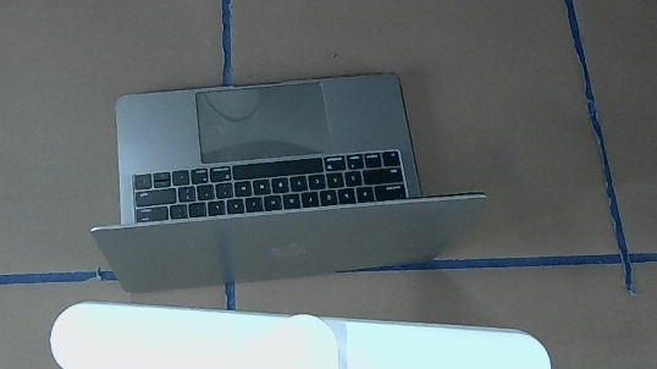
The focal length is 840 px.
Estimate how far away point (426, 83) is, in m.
0.931
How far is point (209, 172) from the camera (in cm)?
87.3
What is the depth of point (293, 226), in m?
0.651
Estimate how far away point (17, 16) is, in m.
0.949
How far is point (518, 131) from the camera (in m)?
0.916
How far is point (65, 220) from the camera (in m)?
0.850
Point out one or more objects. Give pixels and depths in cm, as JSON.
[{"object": "grey open laptop", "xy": [187, 200], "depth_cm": 85.2}]
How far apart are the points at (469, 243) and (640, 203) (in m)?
0.192
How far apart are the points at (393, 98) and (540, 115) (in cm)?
16.2
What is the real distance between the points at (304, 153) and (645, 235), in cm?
36.3
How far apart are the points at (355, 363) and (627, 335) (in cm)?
46.9
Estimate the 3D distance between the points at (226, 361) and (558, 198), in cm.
52.8
